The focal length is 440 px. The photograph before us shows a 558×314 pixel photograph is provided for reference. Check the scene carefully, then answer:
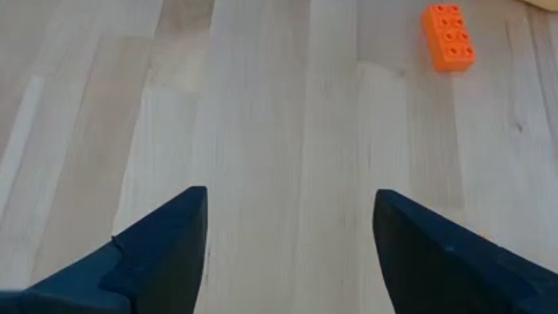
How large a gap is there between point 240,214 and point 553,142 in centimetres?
30.2

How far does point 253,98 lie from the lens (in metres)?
0.38

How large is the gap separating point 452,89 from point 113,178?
1.043 ft

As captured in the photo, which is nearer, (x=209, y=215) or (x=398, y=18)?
(x=209, y=215)

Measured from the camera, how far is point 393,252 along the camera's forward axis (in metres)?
0.10

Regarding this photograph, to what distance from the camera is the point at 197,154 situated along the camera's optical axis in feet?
1.17

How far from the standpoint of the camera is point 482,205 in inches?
15.27

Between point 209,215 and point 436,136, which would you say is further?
point 436,136

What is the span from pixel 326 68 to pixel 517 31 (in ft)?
0.72

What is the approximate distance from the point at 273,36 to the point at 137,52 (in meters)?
0.13

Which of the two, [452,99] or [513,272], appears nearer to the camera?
[513,272]

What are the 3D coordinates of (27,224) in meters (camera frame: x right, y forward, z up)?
(-0.184, 0.313, -0.050)

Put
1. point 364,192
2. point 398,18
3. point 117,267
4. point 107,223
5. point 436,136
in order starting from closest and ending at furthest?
point 117,267 < point 107,223 < point 364,192 < point 436,136 < point 398,18

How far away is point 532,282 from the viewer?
6.5 centimetres

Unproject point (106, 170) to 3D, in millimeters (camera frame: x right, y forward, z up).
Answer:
(-136, 338, -11)

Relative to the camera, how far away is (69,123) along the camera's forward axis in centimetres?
34.6

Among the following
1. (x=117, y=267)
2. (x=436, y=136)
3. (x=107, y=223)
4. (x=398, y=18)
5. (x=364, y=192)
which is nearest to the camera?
(x=117, y=267)

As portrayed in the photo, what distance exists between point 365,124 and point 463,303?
332 millimetres

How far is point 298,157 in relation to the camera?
372 mm

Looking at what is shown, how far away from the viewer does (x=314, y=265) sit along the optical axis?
343mm

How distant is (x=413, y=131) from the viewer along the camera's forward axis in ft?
1.32

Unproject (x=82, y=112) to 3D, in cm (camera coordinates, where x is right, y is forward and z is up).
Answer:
(-16.2, 35.1, 3.7)
